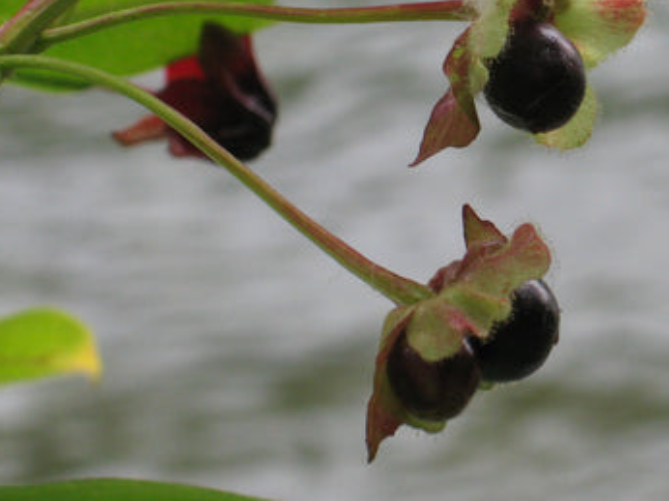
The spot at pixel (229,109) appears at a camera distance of 22.8 cm.
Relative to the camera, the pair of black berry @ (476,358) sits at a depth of 17.1 cm.
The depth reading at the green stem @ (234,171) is 16.4 cm.
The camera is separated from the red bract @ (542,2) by 16.9 cm.
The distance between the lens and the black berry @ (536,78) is 16.2 cm.
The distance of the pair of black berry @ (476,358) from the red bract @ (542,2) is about 2.8 cm.
